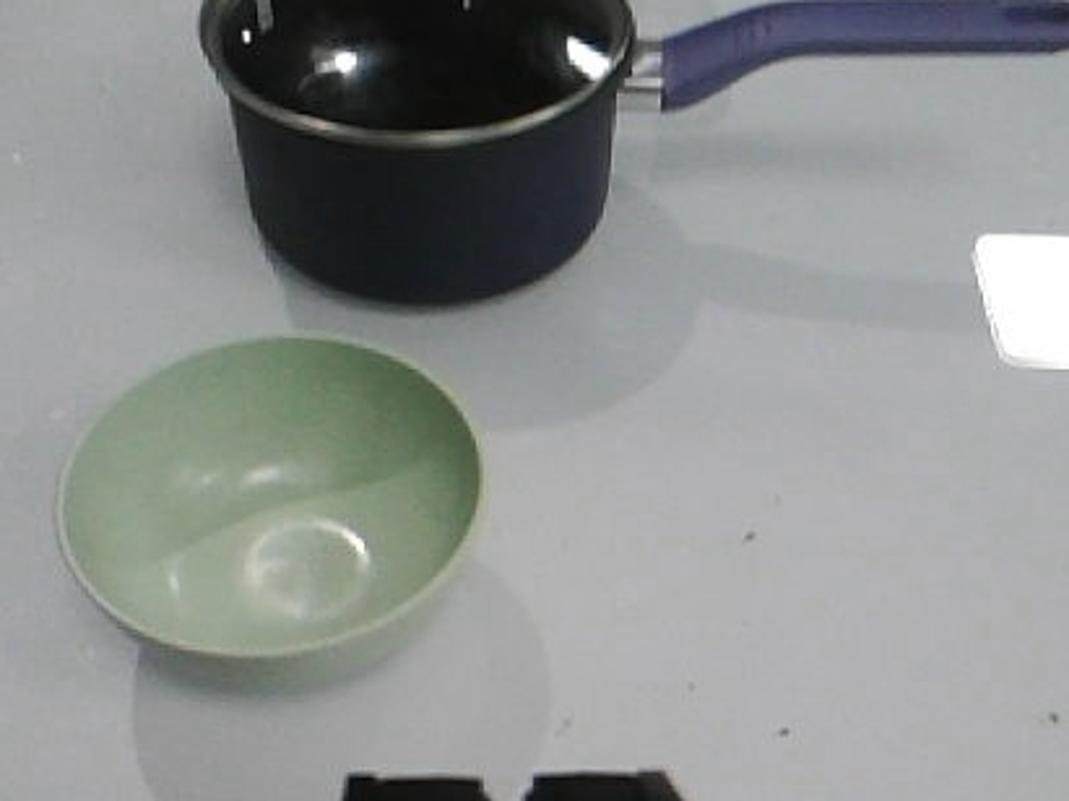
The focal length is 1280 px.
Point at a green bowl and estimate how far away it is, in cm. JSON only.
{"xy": [269, 505], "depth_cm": 47.3}
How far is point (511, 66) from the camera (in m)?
0.489
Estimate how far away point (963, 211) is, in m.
0.576
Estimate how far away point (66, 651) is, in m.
0.433
